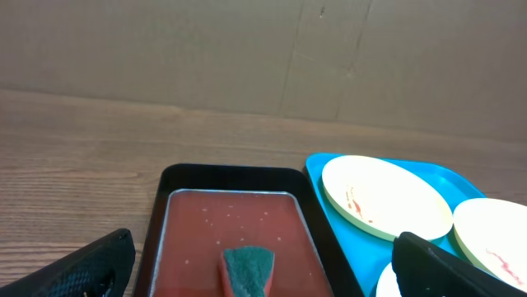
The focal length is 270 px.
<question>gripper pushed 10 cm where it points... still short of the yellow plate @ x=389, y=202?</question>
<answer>Yes.</answer>
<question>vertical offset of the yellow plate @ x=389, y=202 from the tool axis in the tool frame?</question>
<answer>18 cm down.</answer>
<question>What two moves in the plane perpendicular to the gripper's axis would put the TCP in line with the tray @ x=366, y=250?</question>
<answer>12 cm to the right, then 18 cm down.</answer>
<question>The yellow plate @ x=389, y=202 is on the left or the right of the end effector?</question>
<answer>Right.</answer>
